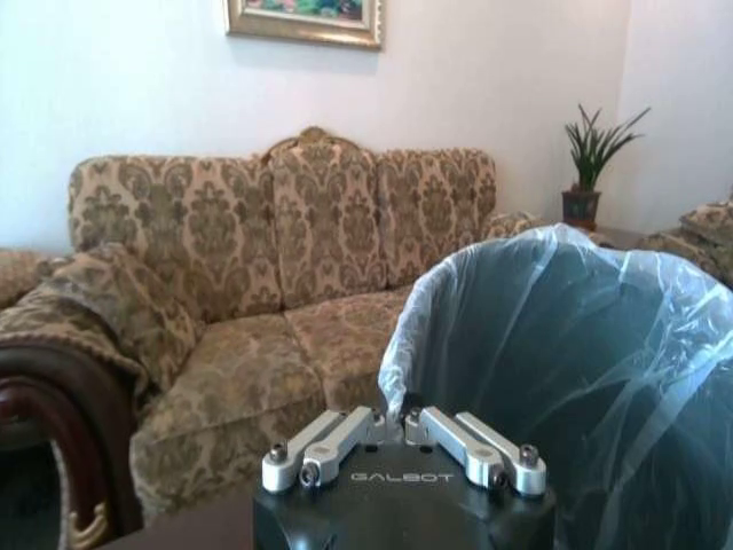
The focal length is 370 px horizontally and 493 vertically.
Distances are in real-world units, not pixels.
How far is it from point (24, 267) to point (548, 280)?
168.6cm

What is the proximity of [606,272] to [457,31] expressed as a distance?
2367mm

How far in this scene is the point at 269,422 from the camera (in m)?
1.107

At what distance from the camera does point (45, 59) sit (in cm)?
150.5

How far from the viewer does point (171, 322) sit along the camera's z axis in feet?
4.023

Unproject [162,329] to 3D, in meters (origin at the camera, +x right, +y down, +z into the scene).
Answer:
(-0.651, 0.128, 1.163)

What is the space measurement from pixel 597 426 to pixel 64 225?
2.009 meters

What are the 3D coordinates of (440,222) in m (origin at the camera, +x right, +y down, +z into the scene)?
(0.382, -0.213, 2.010)

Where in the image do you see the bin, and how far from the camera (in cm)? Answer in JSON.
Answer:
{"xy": [573, 354], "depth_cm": 26.4}

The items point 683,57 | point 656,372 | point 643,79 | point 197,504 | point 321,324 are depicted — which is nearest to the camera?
point 656,372

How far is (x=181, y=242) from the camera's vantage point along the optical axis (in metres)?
1.508

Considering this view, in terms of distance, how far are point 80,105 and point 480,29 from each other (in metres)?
2.184

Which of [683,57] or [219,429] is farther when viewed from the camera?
[683,57]

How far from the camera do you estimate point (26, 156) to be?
1521 millimetres

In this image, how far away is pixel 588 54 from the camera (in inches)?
110.32

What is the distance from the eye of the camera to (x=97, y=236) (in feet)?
4.559

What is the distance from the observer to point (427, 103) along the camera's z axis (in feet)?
7.489

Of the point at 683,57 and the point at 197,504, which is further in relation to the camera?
the point at 683,57
